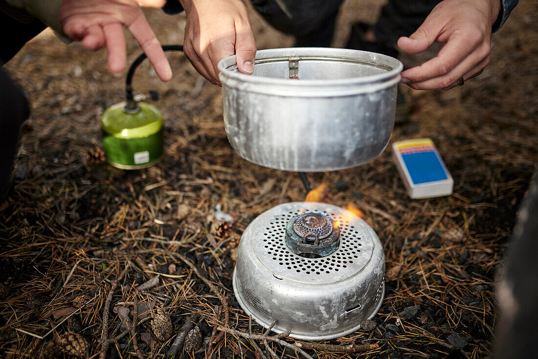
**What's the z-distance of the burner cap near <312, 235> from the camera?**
60.0 cm or so.

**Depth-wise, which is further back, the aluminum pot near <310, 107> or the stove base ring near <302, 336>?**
The more distant is the stove base ring.

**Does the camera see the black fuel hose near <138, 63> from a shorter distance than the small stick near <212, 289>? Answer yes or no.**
no

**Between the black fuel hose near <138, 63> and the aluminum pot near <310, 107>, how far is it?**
Around 46.8 cm, point to point.

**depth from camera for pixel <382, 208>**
80.8 cm, roughly.

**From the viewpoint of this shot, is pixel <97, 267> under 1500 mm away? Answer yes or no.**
yes

